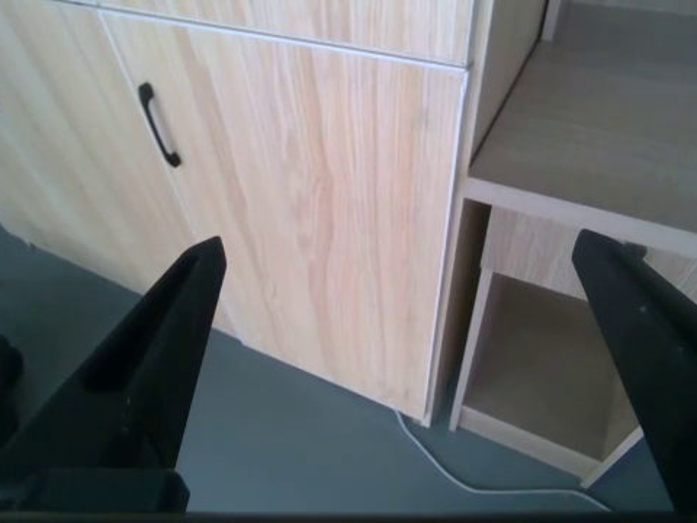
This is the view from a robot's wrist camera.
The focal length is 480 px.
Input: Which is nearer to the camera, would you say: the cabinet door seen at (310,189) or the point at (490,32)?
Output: the point at (490,32)
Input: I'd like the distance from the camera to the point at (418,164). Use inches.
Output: Estimated at 19.7 in.
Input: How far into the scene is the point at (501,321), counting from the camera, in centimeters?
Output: The point at (501,321) sits about 101.4 cm away.
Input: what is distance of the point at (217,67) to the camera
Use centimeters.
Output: It's about 52.5 cm away.
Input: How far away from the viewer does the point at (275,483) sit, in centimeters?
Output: Estimated at 97.7 cm.
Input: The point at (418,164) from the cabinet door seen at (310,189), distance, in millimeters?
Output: Somewhere around 157 mm.
